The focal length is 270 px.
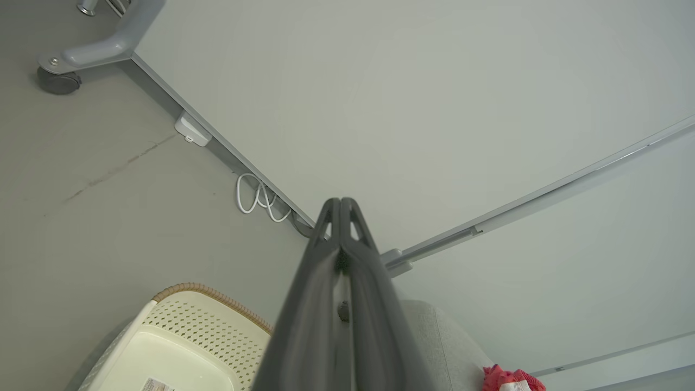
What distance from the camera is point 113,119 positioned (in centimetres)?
58.3

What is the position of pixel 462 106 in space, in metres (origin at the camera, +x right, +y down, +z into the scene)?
(0.280, -0.200, 0.650)

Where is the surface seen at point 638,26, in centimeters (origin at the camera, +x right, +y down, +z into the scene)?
(62.0, -34.4, 52.6)

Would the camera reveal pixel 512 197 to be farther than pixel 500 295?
No

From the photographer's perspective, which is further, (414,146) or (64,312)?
(414,146)

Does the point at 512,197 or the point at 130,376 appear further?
the point at 512,197

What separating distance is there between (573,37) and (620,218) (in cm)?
59.7

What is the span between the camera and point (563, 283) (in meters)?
0.963

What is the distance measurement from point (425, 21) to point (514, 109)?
0.306 meters

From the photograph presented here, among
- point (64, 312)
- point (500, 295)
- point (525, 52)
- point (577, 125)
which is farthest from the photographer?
point (500, 295)

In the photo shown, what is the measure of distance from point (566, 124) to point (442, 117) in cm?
31.2

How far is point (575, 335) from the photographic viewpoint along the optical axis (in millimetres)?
1137

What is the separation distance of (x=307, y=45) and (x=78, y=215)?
55.5 cm

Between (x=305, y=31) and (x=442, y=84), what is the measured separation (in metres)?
0.335

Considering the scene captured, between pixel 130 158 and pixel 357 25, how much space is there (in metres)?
0.579

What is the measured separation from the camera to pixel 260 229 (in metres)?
0.789

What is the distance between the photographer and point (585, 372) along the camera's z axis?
1218 millimetres

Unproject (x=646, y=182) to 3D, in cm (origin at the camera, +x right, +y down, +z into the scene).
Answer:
(84.8, -1.5, 71.5)

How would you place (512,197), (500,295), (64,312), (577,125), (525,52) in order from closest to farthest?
1. (64,312)
2. (525,52)
3. (577,125)
4. (512,197)
5. (500,295)

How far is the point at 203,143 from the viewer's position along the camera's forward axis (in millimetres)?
758

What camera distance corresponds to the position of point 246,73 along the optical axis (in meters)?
0.639

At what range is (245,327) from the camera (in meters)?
0.458

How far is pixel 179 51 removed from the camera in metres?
0.618
